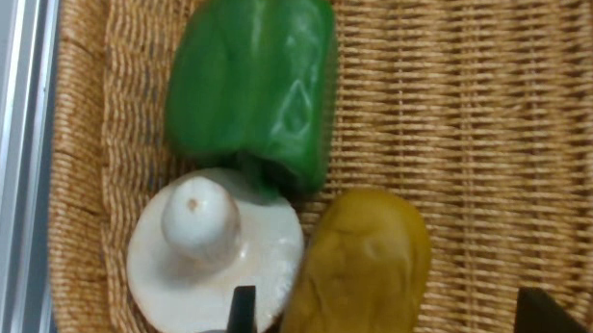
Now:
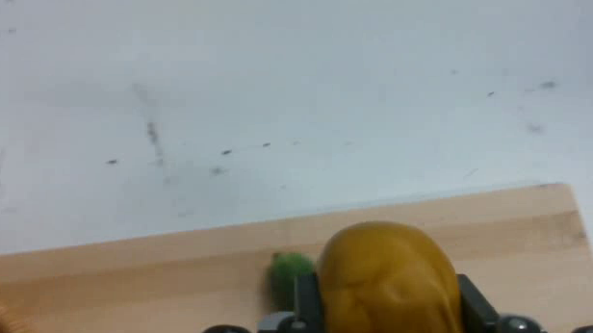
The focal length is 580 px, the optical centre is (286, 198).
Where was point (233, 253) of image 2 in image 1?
out of view
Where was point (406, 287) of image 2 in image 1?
moved
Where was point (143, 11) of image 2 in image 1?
out of view
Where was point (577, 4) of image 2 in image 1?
out of view
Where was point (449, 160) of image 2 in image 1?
out of view
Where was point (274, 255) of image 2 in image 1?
out of view
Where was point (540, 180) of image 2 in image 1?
out of view
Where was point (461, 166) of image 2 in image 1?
out of view
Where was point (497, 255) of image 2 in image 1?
out of view
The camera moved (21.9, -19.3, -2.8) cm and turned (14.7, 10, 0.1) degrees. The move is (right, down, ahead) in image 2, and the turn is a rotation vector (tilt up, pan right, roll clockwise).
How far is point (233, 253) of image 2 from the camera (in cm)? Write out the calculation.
In image 1: out of view, so can't triangulate
Depth by eye ≈ 37.3 cm
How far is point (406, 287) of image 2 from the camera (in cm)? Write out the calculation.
In image 1: it moved, so can't triangulate
Depth by eye ≈ 15.0 cm
